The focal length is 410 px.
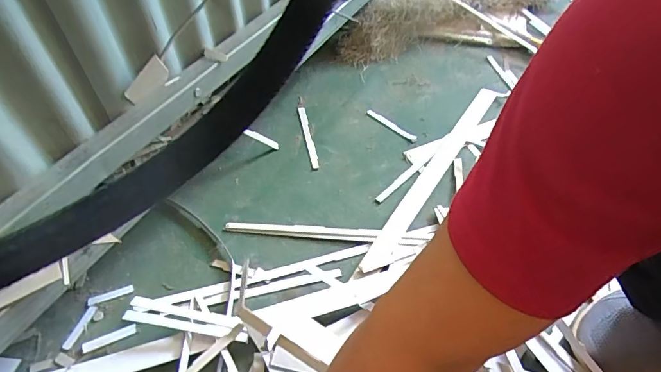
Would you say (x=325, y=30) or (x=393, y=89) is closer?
(x=325, y=30)

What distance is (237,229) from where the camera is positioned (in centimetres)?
59.3

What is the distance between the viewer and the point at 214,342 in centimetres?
45.8

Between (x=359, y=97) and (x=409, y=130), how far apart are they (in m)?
0.143

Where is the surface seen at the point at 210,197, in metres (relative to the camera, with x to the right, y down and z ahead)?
(-0.187, 0.019, 0.638)

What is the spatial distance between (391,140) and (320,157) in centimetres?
12.8

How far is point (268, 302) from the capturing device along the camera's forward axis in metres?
0.523

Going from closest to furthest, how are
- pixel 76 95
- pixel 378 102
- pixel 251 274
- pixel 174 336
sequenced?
pixel 76 95 → pixel 174 336 → pixel 251 274 → pixel 378 102

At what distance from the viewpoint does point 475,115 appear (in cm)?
72.6

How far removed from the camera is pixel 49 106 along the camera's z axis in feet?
1.249

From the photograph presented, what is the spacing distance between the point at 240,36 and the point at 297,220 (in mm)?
265

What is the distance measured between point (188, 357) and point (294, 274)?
0.519 feet

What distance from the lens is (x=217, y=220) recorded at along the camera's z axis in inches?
23.85

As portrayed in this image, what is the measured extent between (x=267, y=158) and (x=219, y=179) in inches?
3.47

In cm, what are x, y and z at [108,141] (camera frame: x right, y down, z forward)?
(-22.5, -4.5, 41.4)

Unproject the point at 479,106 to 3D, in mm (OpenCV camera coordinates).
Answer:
(270, -144, 739)

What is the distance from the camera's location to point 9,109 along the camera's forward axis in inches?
14.00

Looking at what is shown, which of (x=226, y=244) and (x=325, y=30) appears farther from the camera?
(x=325, y=30)

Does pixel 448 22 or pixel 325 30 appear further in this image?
pixel 448 22

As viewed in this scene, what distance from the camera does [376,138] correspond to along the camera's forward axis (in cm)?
72.1

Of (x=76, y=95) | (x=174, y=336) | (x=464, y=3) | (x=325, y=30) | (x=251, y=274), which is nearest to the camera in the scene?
(x=76, y=95)

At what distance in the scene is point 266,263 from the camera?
1.827ft

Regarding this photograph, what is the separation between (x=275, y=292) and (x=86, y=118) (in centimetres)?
29.4
